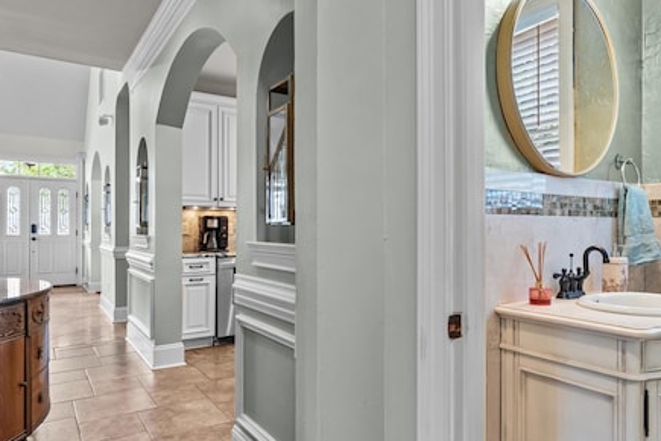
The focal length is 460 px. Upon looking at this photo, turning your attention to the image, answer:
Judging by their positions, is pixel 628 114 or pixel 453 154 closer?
pixel 453 154

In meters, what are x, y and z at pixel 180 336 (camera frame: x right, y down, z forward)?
(-1.34, 1.04, 4.04)

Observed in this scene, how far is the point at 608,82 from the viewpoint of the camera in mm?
2155

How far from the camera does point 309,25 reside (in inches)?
49.5

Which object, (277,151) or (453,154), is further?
(277,151)

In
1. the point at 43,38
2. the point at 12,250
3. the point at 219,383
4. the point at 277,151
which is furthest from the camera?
the point at 12,250

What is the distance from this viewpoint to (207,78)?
220 inches

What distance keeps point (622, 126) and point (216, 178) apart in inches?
159

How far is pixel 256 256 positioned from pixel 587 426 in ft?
4.83

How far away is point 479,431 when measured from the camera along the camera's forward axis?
1196 millimetres

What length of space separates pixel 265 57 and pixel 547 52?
1.24 meters

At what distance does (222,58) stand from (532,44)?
3802mm

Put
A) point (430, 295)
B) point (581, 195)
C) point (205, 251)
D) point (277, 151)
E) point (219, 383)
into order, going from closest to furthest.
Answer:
point (430, 295) → point (581, 195) → point (277, 151) → point (219, 383) → point (205, 251)

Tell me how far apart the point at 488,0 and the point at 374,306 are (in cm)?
123

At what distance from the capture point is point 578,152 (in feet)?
6.54

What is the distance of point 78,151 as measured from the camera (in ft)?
31.0

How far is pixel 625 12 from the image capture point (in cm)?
227

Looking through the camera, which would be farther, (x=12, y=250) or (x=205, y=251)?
(x=12, y=250)

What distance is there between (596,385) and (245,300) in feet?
4.90

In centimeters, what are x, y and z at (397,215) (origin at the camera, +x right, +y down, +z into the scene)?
(18, -1, 128)

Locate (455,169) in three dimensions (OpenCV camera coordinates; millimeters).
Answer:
(318, -126, 1200)

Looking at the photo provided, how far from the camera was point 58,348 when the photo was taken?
14.5 feet

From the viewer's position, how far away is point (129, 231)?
5350 mm
